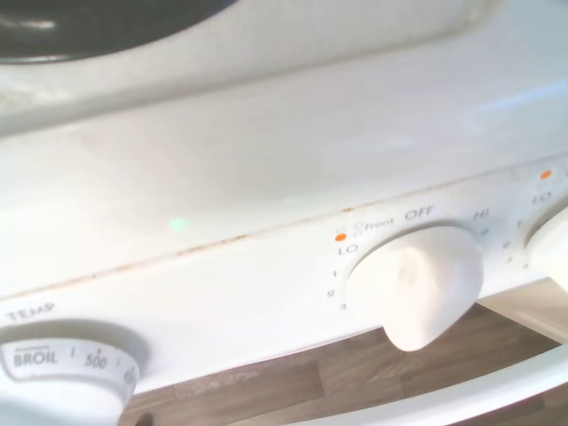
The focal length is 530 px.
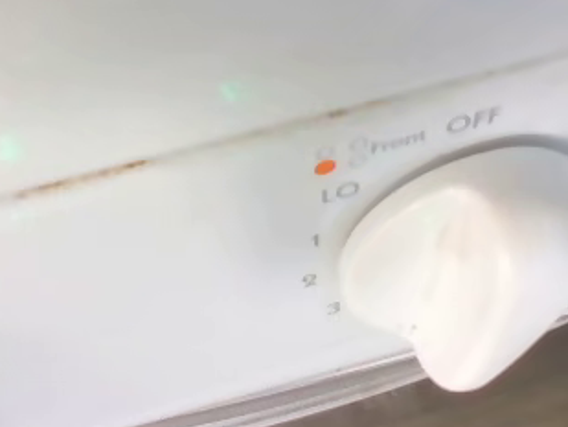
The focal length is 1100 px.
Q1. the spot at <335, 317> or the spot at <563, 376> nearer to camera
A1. spot at <335, 317>

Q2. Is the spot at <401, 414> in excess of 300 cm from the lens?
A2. No.

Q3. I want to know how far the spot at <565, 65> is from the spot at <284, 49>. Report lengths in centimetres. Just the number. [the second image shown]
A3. 5.1

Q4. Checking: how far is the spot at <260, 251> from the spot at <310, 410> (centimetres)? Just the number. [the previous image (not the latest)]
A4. 95.5

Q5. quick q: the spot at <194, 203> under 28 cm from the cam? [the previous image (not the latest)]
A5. Yes.

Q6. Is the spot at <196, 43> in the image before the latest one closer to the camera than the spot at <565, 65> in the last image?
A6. Yes.

